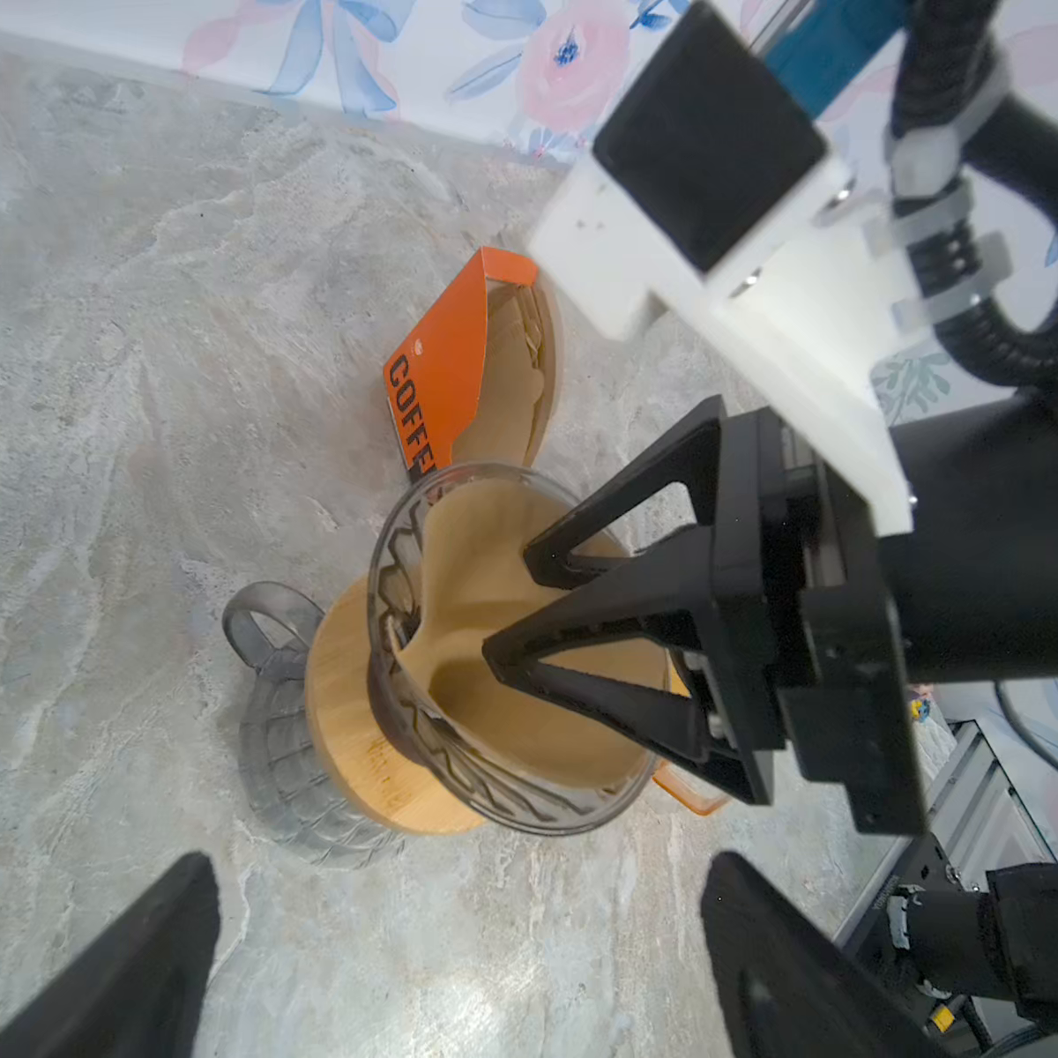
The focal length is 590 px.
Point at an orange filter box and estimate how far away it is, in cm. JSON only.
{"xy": [466, 376], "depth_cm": 34.4}
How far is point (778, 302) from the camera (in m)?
0.109
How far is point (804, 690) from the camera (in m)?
0.114
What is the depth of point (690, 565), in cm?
12.6
